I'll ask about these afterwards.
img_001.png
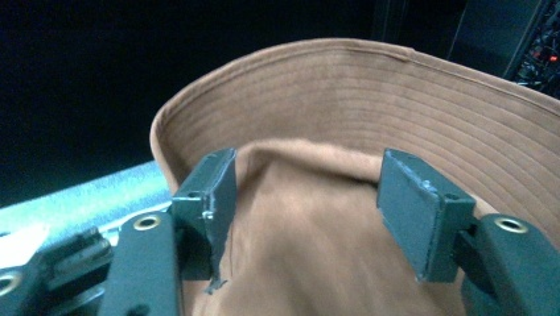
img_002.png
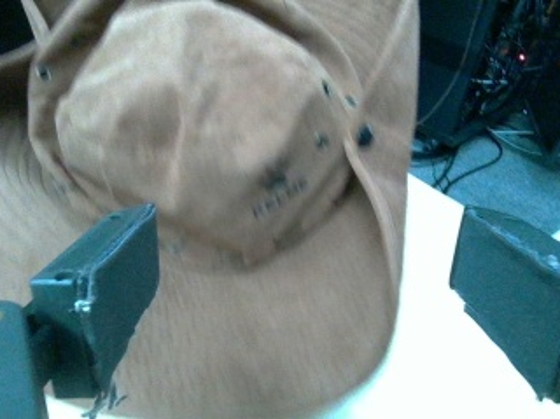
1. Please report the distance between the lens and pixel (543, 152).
1.566 metres
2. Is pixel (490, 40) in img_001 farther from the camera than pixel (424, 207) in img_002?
Yes
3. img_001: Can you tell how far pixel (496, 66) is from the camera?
1.163 metres
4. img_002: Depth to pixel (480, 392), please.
0.314 metres
